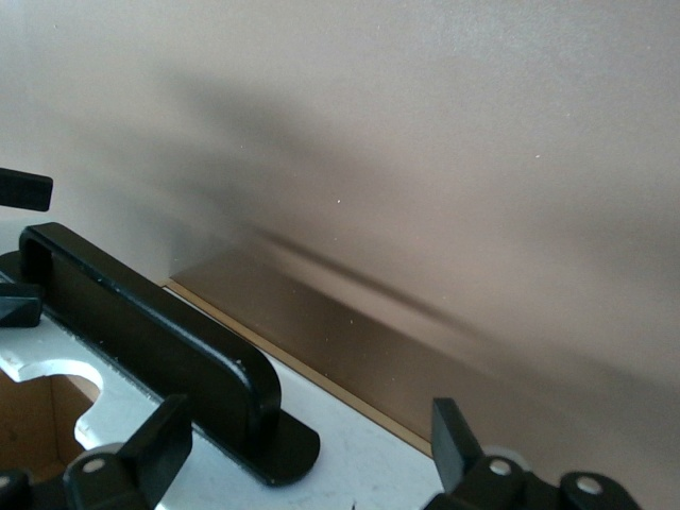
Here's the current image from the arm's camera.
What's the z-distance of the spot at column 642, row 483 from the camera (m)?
0.236m.
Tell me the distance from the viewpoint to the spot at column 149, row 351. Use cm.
18.4cm.
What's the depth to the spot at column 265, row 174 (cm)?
31.4cm.
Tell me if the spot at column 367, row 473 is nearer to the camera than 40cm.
Yes.
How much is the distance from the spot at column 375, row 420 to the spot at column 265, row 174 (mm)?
206mm.
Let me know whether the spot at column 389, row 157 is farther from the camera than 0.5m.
No.
